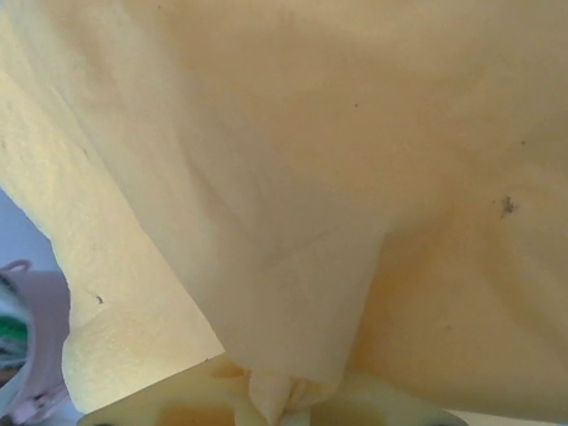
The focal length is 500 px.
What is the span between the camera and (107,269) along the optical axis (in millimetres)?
115

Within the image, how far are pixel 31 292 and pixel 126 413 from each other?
27.3cm

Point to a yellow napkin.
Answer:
(345, 117)

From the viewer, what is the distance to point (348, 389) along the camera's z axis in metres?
0.07

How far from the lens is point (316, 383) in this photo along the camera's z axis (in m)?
0.07

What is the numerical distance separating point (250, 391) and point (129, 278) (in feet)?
0.17

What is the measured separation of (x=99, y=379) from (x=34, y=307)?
208 millimetres

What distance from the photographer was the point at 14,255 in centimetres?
46.1

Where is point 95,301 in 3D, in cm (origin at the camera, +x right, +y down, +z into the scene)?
(-4.6, 2.1, 12.0)

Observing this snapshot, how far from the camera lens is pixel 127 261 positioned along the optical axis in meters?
0.11

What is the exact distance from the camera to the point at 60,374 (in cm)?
31.0

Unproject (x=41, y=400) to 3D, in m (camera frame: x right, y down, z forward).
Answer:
(-0.150, 0.115, 0.304)

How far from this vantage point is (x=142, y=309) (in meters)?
0.11

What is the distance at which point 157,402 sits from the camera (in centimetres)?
7.0
